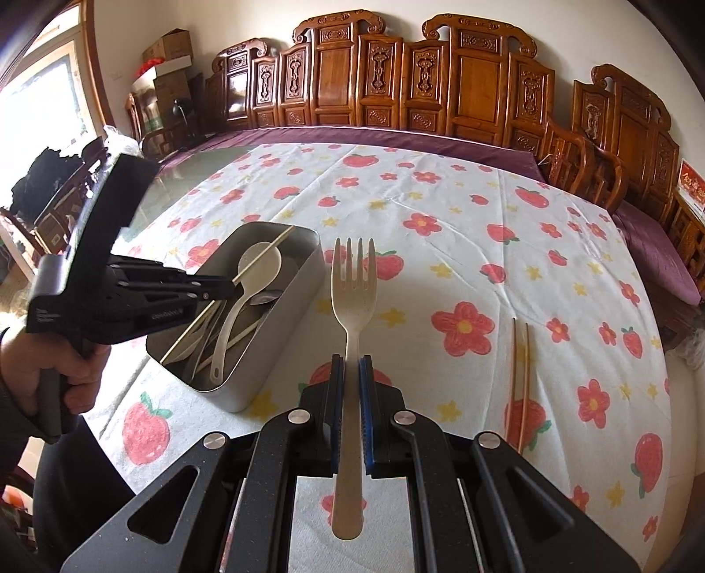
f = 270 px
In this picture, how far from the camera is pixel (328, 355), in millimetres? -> The camera is 257 millimetres from pixel (328, 355).
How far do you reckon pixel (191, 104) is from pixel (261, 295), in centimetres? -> Around 188.6 centimetres.
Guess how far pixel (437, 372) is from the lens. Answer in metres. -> About 0.235 metres.
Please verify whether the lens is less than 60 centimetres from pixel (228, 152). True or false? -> False.
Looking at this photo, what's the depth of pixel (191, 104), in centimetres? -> Close to 124.3 centimetres.
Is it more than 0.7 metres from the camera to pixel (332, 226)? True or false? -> False.
